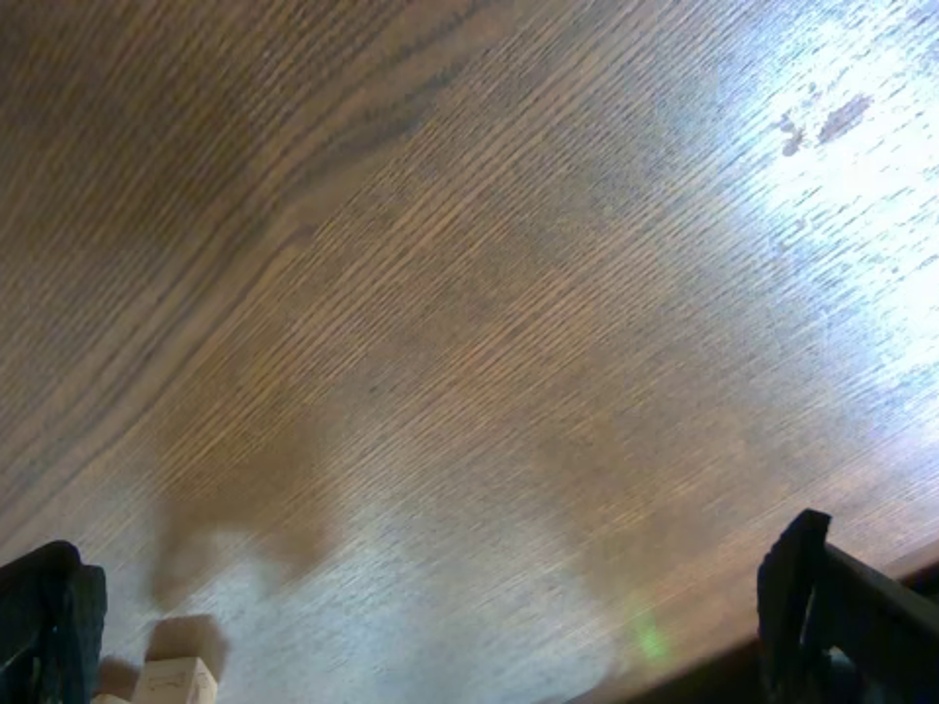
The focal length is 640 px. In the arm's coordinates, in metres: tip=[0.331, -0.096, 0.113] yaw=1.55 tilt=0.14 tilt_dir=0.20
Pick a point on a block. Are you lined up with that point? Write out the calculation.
Block: pixel (163, 673)
Going straight down, the gripper lands at: (389, 251)
Gap right in the image ≈ -0.114 m
Gap up in the image ≈ -0.223 m
Image right, in the arm's axes = (cos(yaw), sin(yaw)) = (cos(1.55), sin(1.55)) = (0.021, 1.000)
Image up, in the arm's axes = (-sin(yaw), cos(yaw)) = (-1.000, 0.021)
Move = gap right * image right + gap up * image up = -0.114 * (0.021, 1.000) + (-0.223) * (-1.000, 0.021) = (0.221, -0.119) m
New position = tip + move = (0.331, -0.096) + (0.221, -0.119) = (0.552, -0.215) m
Length of the move = sqrt(0.221^2 + (-0.119)^2) = 0.251 m
Lined up (within 0.02 m)? 0.251 >= 0.02, so no
